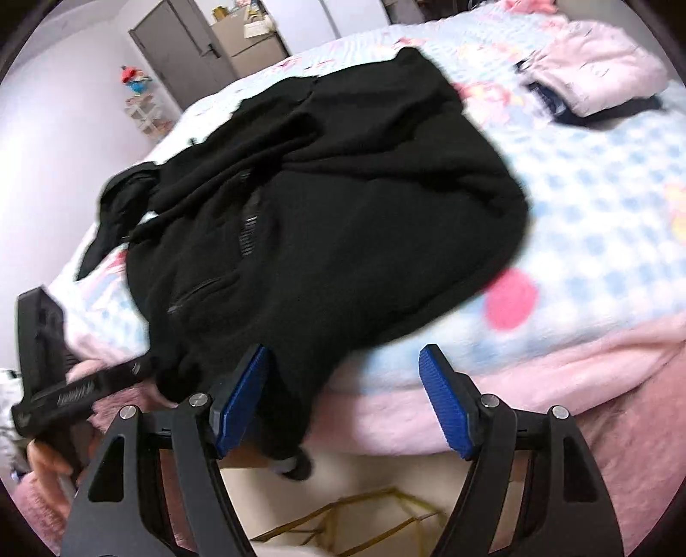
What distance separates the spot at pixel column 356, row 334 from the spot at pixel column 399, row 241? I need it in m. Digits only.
0.056
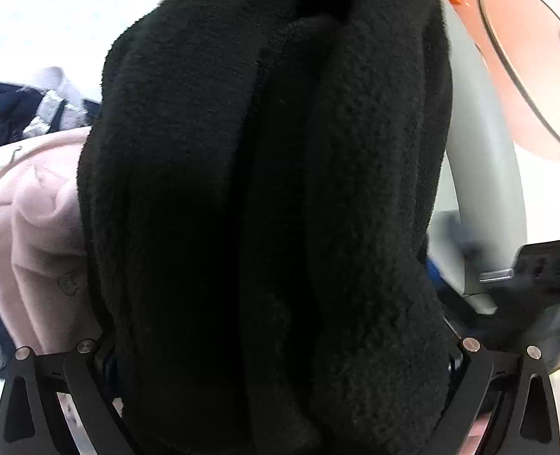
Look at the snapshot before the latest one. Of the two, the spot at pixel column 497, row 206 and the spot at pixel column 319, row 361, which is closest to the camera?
spot at pixel column 319, row 361
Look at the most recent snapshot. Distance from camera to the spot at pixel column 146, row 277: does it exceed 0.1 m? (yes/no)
No
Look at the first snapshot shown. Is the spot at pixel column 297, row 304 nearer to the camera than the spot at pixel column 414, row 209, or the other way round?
spot at pixel column 297, row 304
